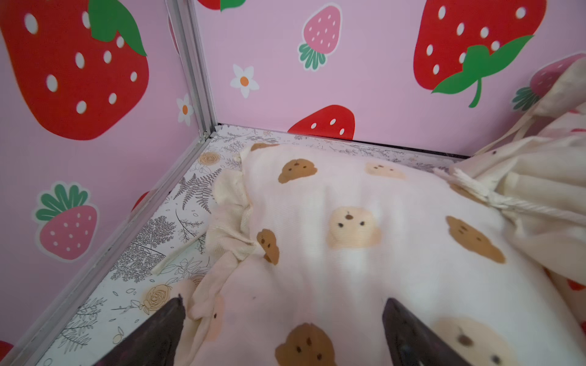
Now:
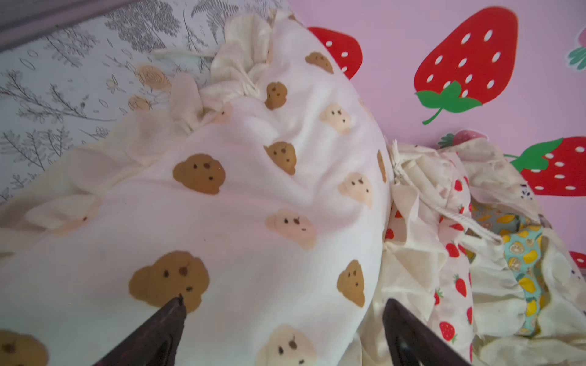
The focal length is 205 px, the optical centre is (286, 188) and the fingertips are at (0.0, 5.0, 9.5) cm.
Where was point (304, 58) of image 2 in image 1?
[278, 180]
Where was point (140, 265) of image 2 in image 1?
out of view
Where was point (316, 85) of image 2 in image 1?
[302, 204]
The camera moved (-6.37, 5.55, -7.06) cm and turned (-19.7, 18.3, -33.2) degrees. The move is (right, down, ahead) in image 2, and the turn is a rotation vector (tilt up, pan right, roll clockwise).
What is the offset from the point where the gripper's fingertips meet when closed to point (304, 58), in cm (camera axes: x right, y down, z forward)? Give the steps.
In image 1: (278, 180)
Lens distortion: small
Corrected for the turn = (278, 180) rotated by (19.7, -18.3, 33.2) degrees = (238, 82)
Disparity in x = 238 - 304 = -66 px
Pixels from centre = 238 - 286 = -48 px
Depth = (focal length * move right - pixels from centre * move ahead) / disparity = (205 * (-6.37) - (-48) * (-7.06)) / (-66) = (-1305.85 - 338.88) / (-66) = -1644.73 / (-66) = 24.9 cm
Right of the camera: about 2.2 cm
Down from the camera: about -14.9 cm
From the fingertips = (right, down, depth) - fingertips = (2.2, -14.9, 24.9) - (0.0, 5.0, 9.5) = (2.2, -19.9, 15.4) cm
Between the fingers? no
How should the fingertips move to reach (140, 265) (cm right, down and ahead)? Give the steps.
In image 1: out of view, so can't triangulate
Estimated depth: about 11.9 cm
Right of the camera: about -8.5 cm
Down from the camera: about 4.2 cm
From the fingertips = (right, down, depth) - fingertips = (-8.5, 4.2, 11.9) - (0.0, 5.0, 9.5) = (-8.5, -0.8, 2.4) cm
Between the fingers? no
